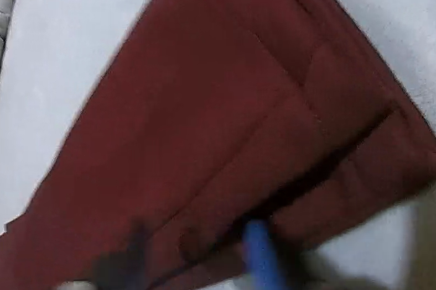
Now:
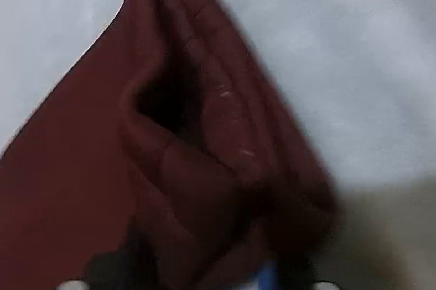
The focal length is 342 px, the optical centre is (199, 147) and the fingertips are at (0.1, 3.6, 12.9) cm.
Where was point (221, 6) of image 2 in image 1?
out of view
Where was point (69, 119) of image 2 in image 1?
[147, 68]
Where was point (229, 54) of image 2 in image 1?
out of view
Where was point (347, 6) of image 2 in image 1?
out of view
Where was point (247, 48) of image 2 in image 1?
out of view
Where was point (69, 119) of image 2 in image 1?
[147, 69]
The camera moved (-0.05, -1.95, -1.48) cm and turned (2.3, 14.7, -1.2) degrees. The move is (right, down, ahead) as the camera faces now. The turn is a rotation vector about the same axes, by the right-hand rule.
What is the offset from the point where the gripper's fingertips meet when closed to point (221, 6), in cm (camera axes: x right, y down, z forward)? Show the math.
Same point in image 1: out of view, so can't triangulate
Depth by eye ≈ 14.1 cm
Right of the camera ≈ 1.0 cm
Down from the camera ≈ -6.2 cm
Offset = (right, down, depth) − fingertips = (1.0, -6.2, 14.1) − (0.1, 3.6, 12.9) = (0.9, -9.8, 1.2) cm
Between the fingers? no
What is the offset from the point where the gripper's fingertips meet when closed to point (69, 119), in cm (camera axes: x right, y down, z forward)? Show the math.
Same point in image 1: (147, 68)
Lens distortion: small
With the camera's turn undone = (147, 68) rotated by (-2.3, -14.7, 1.2) degrees = (54, 75)
Parallax in y = 75 − 119 = -44 px
Pixels from centre = 75 − 147 = -72 px
Depth = (focal length × move down − pixels from centre × move ahead) / parallax = (342 × (-1.95) − (-72) × (-1.48)) / (-44) = (-666.9 − 106.56) / (-44) = -773.46 / (-44) = 17.6 cm
Right of the camera ≈ -7.0 cm
Down from the camera ≈ -1.5 cm
Offset = (right, down, depth) − fingertips = (-7.0, -1.5, 17.6) − (0.1, 3.6, 12.9) = (-7.1, -5.1, 4.7) cm
Between the fingers? no
